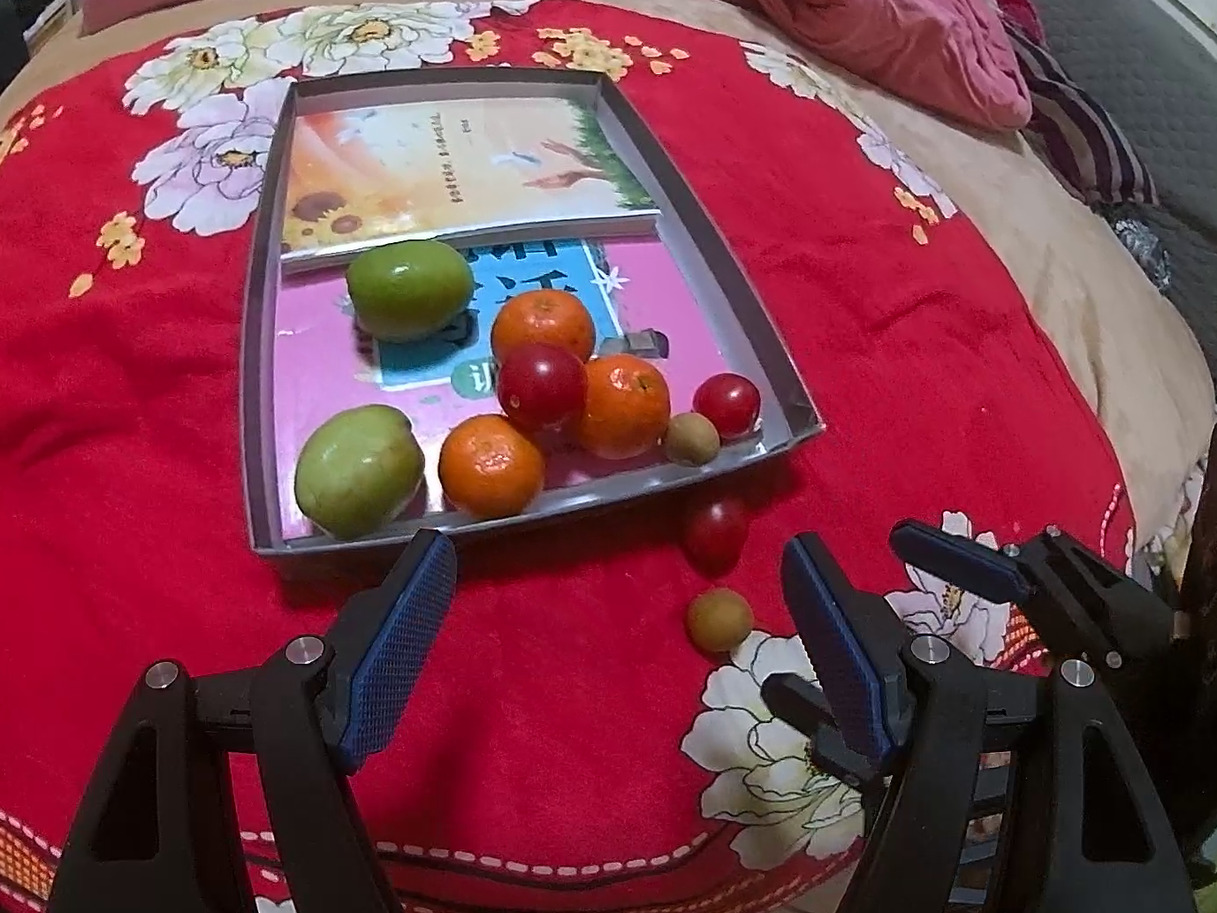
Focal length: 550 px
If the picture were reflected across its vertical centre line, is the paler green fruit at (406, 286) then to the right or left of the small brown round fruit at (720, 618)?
right
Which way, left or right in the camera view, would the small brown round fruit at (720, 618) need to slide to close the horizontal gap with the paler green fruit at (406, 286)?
left
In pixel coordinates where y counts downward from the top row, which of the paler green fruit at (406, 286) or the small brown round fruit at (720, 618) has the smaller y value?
the paler green fruit
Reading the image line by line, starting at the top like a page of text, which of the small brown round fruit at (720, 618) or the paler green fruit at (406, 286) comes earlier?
the paler green fruit
